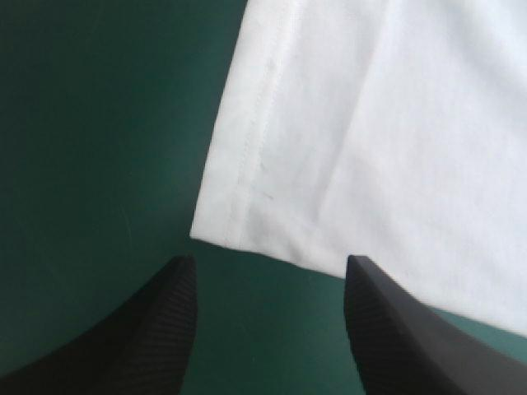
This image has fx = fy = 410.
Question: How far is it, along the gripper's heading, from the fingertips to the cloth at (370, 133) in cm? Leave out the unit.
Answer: 5.9

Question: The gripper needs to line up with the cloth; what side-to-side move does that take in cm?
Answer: 4.3 right

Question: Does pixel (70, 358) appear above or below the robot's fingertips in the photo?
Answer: below

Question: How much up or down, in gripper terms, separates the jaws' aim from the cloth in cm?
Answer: 3.1 up

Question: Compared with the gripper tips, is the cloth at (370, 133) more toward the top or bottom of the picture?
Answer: top

